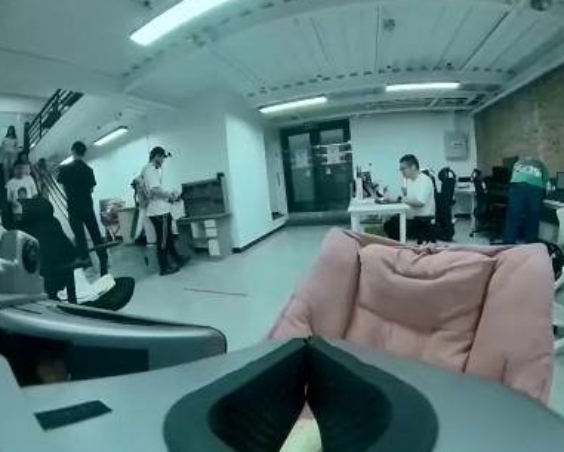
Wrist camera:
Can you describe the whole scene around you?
You are in a bright indoor workspace with a pale floor, white walls, a brick wall on the right and long ceiling lights. A pink padded chair is close in front of you, with black office chairs and desks further back. Several people are around the room, some standing on the left near a staircase, one sitting at a white table and one leaning over a desk on the right.
distance from camera to pixel (458, 128)?
3.83 metres
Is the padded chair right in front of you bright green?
No, it's pink.
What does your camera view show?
It shows a wide view of an office-like workshop with several people, desks and chairs, seen from behind a dark gripper with a pink padded chair just beyond it.
How far is the chair at pixel (431, 295) from where the picture was taken?
0.47 metres
For my depth test, please say which of pixel (290, 306) and pixel (458, 114) is the farther object.
pixel (458, 114)
How far do you reckon the chair at pixel (431, 295) is from pixel (290, 306)?
0.38 metres
